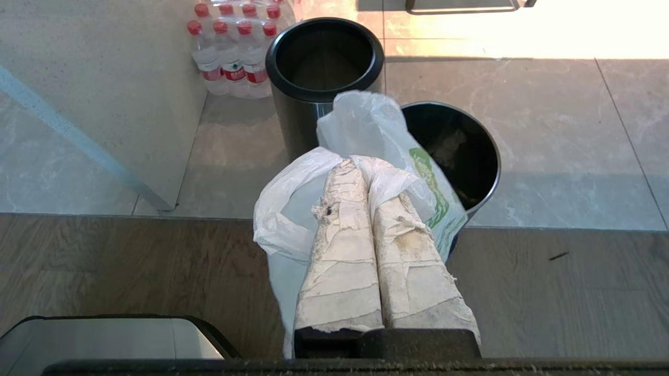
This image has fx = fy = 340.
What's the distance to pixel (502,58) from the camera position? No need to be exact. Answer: 100 cm
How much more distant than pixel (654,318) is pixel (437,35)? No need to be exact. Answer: 38 cm
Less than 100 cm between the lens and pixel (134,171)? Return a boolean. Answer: true
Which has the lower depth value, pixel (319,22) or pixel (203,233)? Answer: pixel (319,22)
